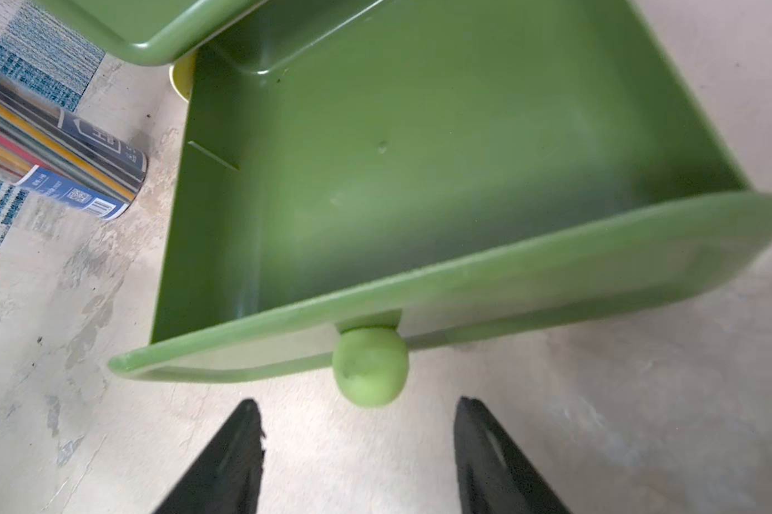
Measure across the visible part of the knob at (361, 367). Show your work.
Real size ≈ 2.4 cm
Edges: (332, 367), (409, 367)
Apparent size = 409 − 332 = 77 px
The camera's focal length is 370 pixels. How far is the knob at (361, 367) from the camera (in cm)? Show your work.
Distance from the camera = focal length × real size ÷ apparent size = 370 × 2.4 ÷ 77 = 11.5 cm
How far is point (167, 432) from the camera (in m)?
0.21
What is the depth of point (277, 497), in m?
0.16
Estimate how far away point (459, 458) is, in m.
0.09
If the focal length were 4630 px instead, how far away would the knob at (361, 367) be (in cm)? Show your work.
Distance from the camera = focal length × real size ÷ apparent size = 4630 × 2.4 ÷ 77 = 144.3 cm
